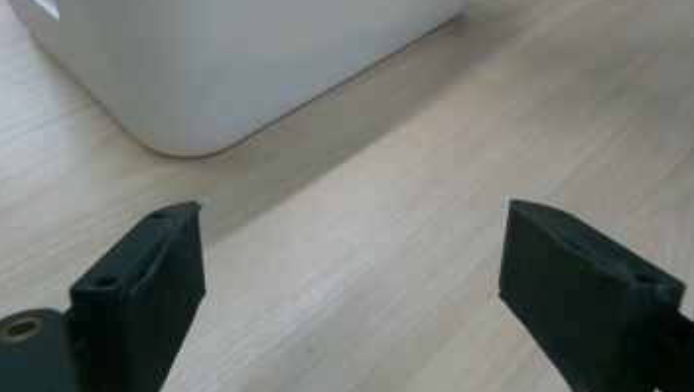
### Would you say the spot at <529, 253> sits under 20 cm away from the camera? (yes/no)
Yes

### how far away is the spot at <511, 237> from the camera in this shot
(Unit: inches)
~3.8 in

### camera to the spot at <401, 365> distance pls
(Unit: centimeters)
~15.5 cm

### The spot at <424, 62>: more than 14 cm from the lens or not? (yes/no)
Yes

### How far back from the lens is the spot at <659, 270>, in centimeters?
~7.1 cm

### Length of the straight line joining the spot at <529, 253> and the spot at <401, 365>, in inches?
~3.3 in

